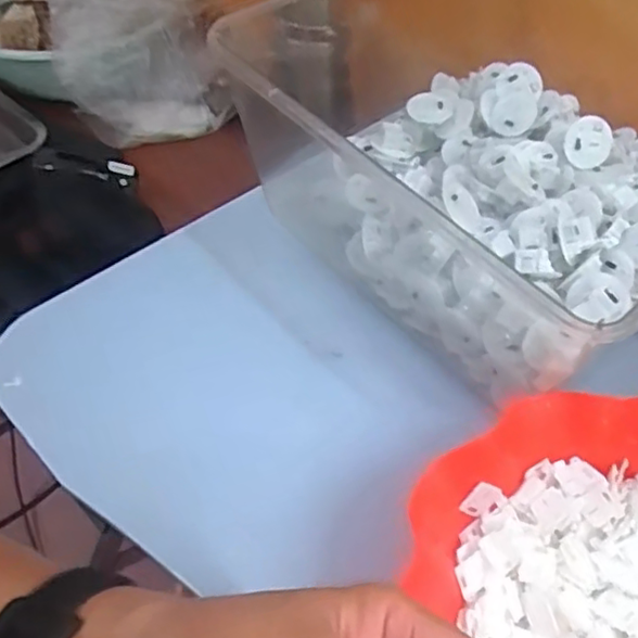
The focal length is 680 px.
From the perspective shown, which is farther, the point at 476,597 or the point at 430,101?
the point at 430,101

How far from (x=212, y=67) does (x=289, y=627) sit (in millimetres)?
734

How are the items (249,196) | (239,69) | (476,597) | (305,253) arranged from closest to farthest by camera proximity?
(476,597) < (239,69) < (305,253) < (249,196)

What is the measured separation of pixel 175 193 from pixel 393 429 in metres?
0.491

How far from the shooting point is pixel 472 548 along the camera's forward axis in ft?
1.087

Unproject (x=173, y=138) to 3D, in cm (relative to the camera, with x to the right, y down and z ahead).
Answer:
(-17.4, -21.8, 86.1)

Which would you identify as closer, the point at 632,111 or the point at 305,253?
the point at 305,253

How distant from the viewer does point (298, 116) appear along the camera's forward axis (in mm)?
373

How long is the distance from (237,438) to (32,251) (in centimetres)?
38.1

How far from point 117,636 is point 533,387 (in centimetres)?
24.4

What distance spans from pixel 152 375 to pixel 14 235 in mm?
349

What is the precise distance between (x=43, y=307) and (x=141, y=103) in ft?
1.526

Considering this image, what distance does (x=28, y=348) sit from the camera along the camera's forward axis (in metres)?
0.447

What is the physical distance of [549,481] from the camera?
0.354 meters

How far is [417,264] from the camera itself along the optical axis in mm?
400

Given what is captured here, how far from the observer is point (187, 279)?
48.1 centimetres

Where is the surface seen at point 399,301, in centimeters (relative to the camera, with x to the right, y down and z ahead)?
(5.3, -1.1, 43.8)

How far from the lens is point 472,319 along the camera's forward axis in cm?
37.9

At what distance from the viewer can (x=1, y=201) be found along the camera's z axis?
2.374ft

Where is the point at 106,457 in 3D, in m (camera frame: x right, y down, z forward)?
(-0.124, 0.082, 0.415)

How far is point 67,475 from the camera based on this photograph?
40.8 centimetres

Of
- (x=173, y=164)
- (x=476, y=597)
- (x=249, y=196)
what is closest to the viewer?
(x=476, y=597)

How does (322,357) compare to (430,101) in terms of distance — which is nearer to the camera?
(322,357)
